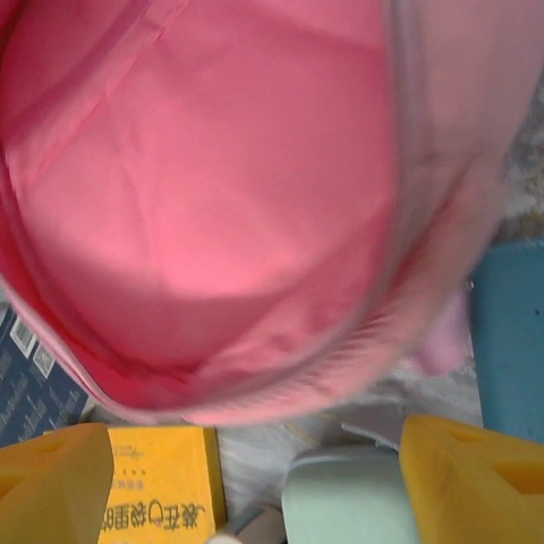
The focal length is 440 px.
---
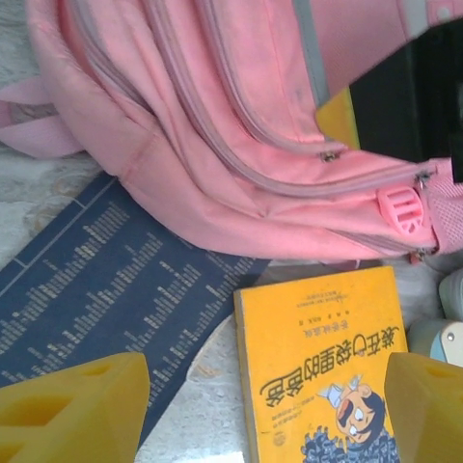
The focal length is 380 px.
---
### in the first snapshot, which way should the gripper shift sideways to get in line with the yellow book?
left

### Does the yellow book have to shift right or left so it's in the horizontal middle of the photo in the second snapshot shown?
left

